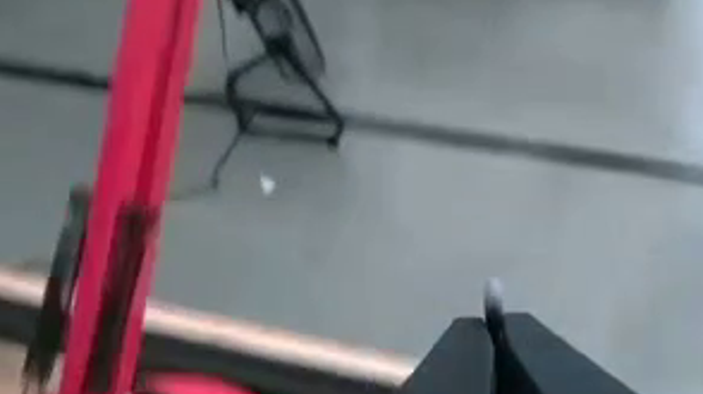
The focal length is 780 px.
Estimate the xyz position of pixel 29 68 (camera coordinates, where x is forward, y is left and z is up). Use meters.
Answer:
(2.315, 0.908, 0.367)

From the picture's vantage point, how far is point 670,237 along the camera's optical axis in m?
1.589

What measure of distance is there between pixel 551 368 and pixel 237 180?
1.790 meters

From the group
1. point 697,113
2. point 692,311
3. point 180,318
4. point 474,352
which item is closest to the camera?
point 474,352

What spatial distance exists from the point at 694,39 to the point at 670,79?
9.60 inches

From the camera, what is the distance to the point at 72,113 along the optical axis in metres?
2.126

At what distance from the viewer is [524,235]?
1.636 metres

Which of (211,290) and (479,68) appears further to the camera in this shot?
(479,68)

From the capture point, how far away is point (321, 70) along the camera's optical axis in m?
2.179

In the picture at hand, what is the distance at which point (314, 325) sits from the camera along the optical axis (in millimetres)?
1498

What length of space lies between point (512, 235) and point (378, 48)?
84.4 centimetres

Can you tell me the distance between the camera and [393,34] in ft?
7.587

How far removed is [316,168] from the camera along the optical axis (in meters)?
1.865

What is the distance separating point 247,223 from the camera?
1.737 m

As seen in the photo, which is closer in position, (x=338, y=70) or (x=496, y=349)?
(x=496, y=349)

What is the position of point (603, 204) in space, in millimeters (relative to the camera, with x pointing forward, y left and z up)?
(1686, -565, -16)

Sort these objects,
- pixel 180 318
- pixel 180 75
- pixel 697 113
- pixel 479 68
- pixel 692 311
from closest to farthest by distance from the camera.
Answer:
pixel 180 75 → pixel 180 318 → pixel 692 311 → pixel 697 113 → pixel 479 68

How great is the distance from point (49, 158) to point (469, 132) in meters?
1.035

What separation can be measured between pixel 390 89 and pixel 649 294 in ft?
3.004

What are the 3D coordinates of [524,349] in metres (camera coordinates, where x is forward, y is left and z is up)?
(0.089, -0.020, -0.018)

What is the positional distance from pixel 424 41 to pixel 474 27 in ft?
0.570

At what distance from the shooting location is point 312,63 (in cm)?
176.3

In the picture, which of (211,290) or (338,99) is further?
(338,99)
